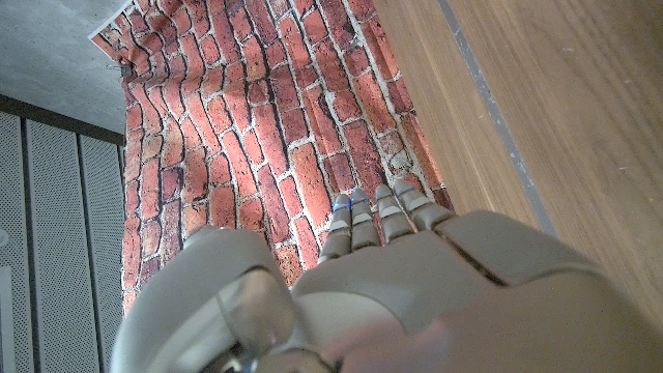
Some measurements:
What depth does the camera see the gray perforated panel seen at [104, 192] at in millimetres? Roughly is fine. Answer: 1256 mm
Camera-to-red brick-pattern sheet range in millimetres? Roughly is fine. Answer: 600 mm
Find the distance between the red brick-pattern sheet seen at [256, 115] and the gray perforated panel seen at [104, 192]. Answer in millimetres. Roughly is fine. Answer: 1234 mm
